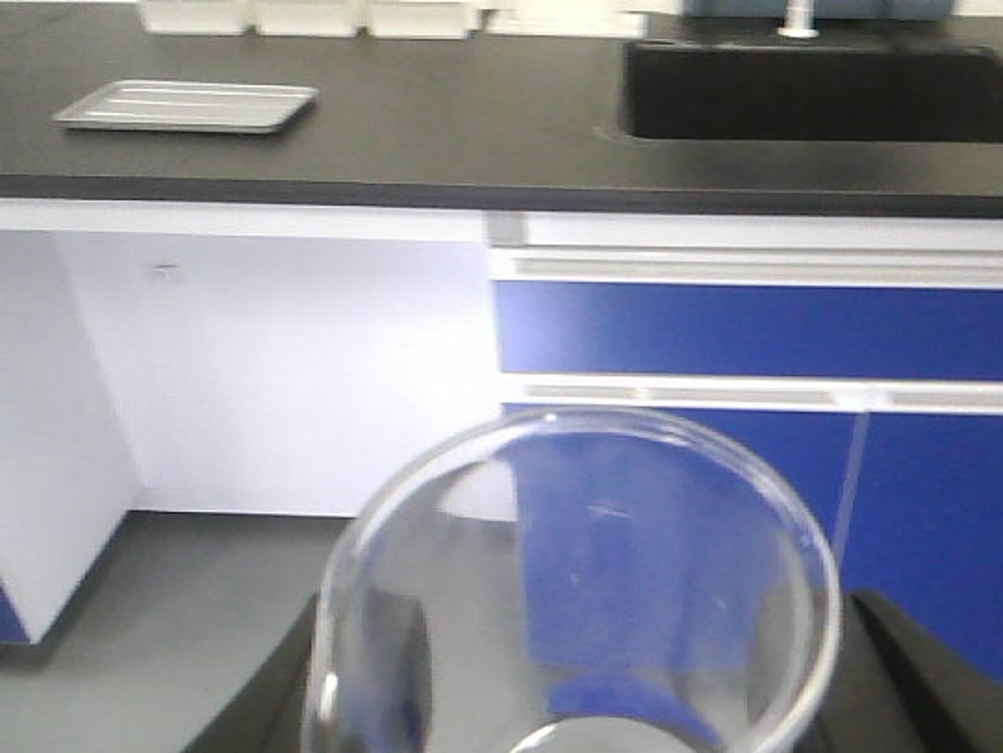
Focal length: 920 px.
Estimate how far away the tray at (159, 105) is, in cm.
106.1
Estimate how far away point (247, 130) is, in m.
0.966
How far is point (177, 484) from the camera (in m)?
1.560
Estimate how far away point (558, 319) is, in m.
0.949
